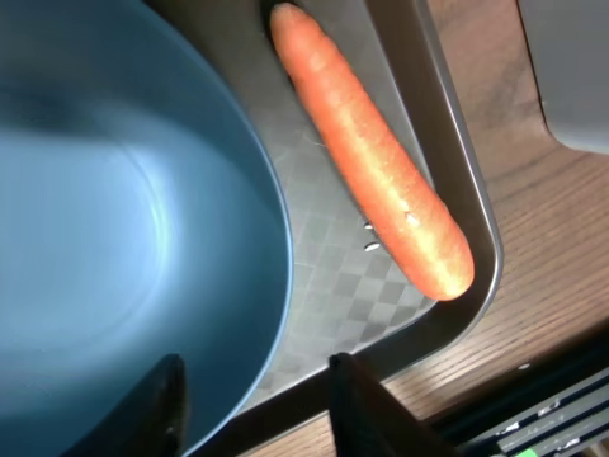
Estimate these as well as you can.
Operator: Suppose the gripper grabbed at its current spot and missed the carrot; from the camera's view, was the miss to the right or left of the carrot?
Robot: left
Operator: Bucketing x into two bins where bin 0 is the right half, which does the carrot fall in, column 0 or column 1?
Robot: column 0
